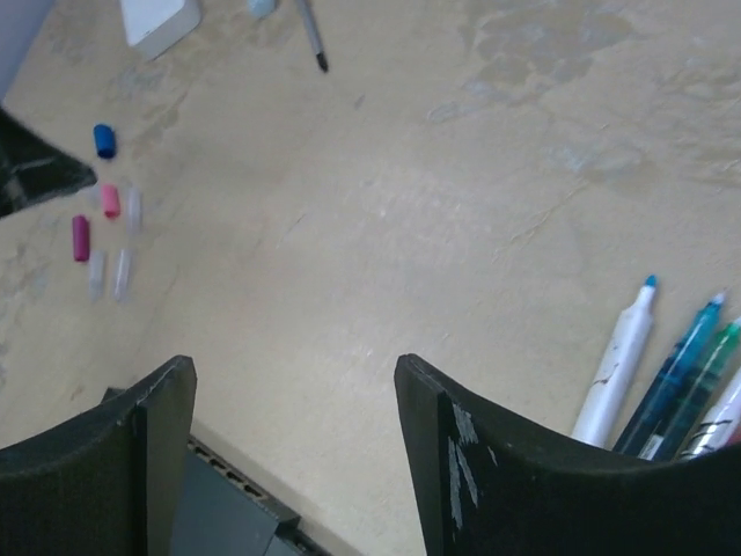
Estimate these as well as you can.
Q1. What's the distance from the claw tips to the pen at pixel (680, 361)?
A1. 0.178 m.

